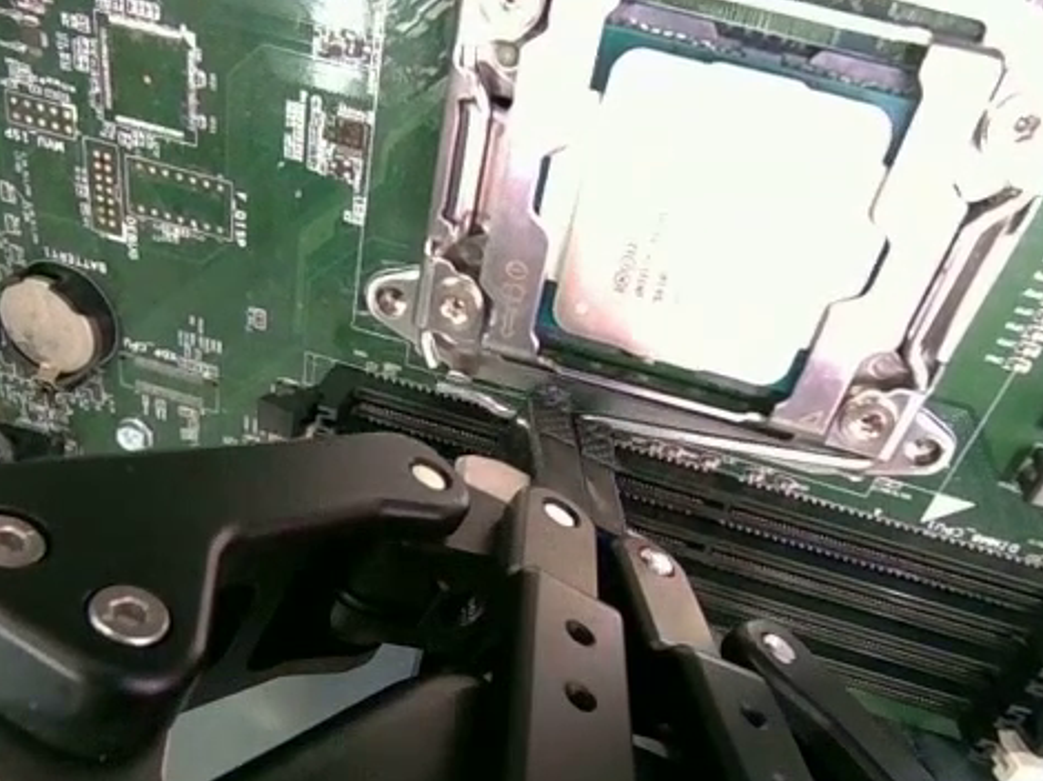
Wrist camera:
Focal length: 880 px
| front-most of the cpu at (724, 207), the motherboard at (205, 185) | The cpu. |
